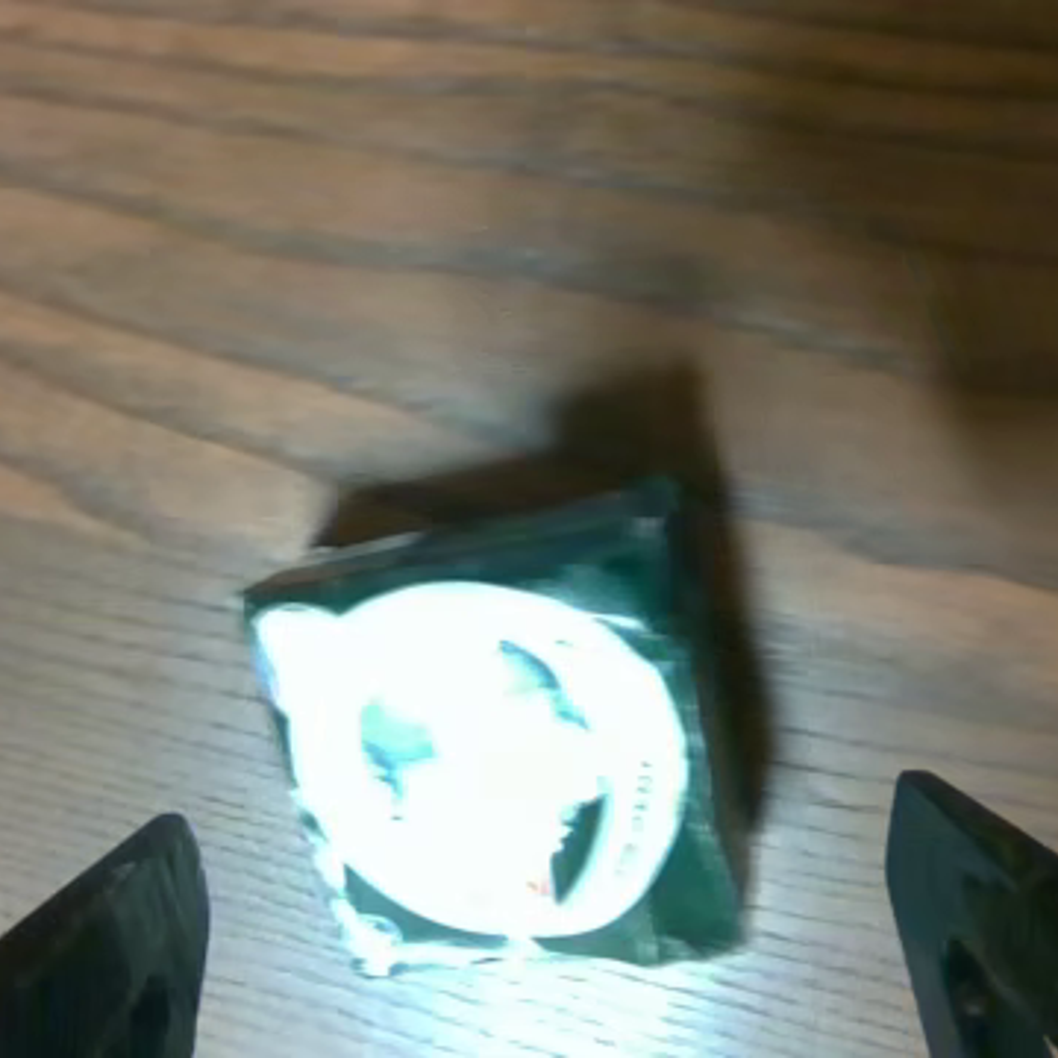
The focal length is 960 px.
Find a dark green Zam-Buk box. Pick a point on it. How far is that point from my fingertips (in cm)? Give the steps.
Where the fingertips would meet: pixel (515, 875), depth ≈ 9.5 cm
Dark green Zam-Buk box: pixel (483, 656), depth ≈ 12.7 cm
Forward = object depth - fingertip depth = 12.7 - 9.5 = 3.2 cm
Right of the fingertips ≈ -0.4 cm
Down from the fingertips ≈ -1.7 cm
Distance = sqrt(forward^2 + right^2 + down^2) = sqrt(3.2^2 + (-0.4)^2 + (-1.7)^2) = 3.6 cm
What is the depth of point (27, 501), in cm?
17.0
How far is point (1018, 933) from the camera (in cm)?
7.0
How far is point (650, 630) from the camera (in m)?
0.122
